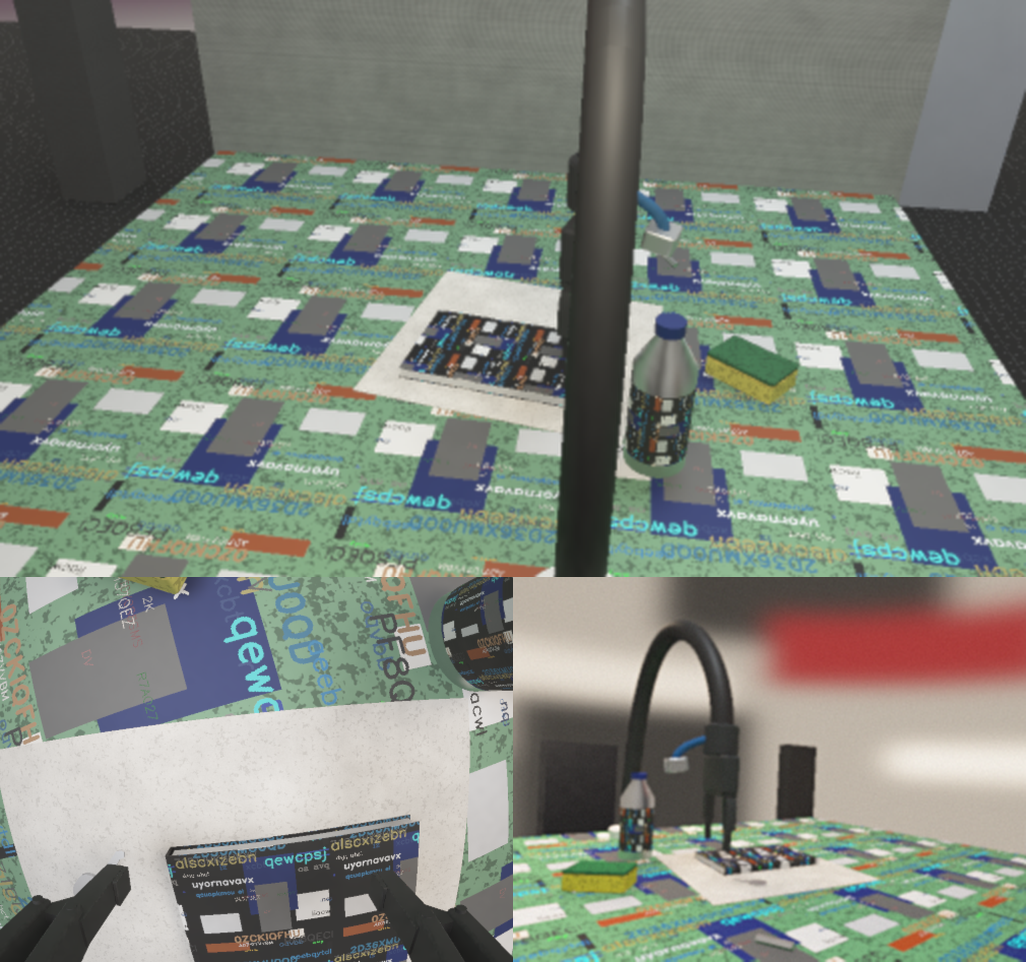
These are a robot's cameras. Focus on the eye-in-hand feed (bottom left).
the depth at the book seen at <295, 913>?

about 6.9in

Depth of the spot at <113, 780> from the viewer?

about 6.8in

Camera-to-spot at <355, 794> range?

about 6.9in

Find the distance between the spot at <436, 888> and the camera.

about 7.4in

How far does the spot at <504, 776> lie from the point of view of this shot?

about 6.9in

Judging from the image, how far is the spot at <365, 704> from the book seen at <295, 913>?

about 4.8in

What distance is there between the spot at <152, 831> and the spot at <504, 776>?

about 8.9in

